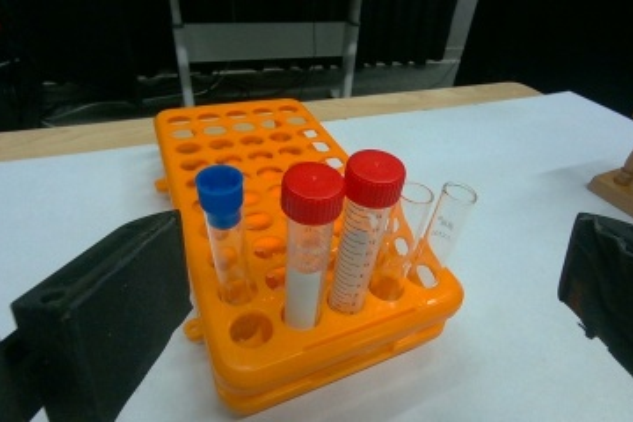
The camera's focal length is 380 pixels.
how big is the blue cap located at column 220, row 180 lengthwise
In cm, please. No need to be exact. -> 2 centimeters.
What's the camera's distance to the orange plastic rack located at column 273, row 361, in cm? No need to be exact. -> 15 centimeters.
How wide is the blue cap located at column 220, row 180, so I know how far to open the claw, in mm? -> 14 millimeters.
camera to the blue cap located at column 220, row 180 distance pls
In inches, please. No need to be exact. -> 5 inches.
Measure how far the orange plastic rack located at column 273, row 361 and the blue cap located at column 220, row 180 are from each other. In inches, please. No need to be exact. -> 3 inches.
